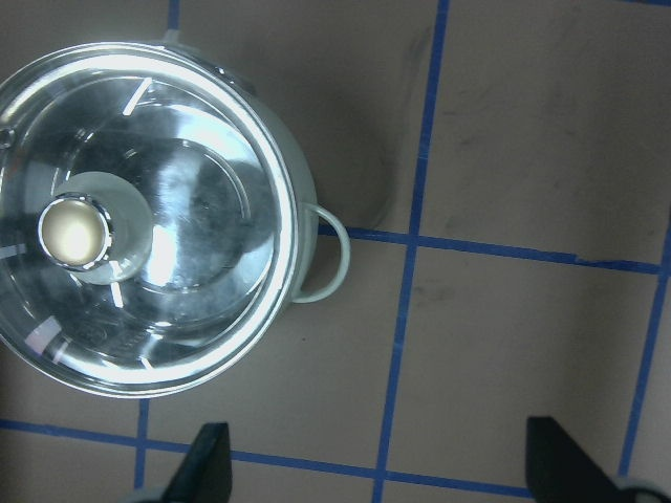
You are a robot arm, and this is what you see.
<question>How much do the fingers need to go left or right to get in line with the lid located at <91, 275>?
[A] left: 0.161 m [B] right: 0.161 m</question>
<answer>A</answer>
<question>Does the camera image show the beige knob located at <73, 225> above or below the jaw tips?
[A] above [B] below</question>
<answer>A</answer>
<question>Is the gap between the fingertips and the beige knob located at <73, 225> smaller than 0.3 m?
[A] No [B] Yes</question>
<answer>B</answer>
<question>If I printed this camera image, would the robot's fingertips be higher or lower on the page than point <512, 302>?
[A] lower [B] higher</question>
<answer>A</answer>
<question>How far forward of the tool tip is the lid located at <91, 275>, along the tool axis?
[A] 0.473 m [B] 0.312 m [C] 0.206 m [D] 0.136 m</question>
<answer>D</answer>
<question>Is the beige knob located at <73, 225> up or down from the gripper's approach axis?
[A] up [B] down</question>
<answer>A</answer>
